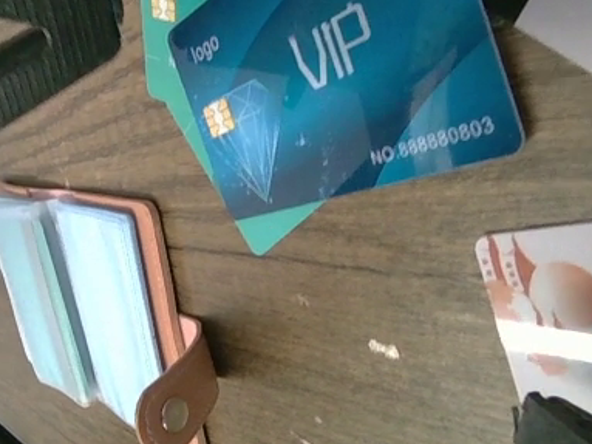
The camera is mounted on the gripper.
Operator: Depth check: which is nearer the camera, the surface at (16, 195) or the surface at (415, 333)?
Robot: surface at (415, 333)
Operator: What depth would a depth sensor at the camera report for the surface at (507, 433)? I need it in centimeters. Round it. Number only.
Robot: 13
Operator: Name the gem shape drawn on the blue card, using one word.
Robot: Diamond
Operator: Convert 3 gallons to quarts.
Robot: 3 gallons is equal to 12 quarts.
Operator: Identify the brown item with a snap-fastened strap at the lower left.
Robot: It is a card holder wallet with plastic sleeves inside.
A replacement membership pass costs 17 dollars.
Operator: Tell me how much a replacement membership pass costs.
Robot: A replacement membership pass costs 17 dollars.
Operator: Find the distance between the surface at (149, 316) and the camera. I need it in centimeters. Round it. Number only.
Robot: 21
Operator: Estimate how far from the lens the blue card at (343, 44) is. I need it in centimeters. Round it. Number only.
Robot: 12
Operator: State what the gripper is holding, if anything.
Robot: The gripper doesn't appear to be holding anything.
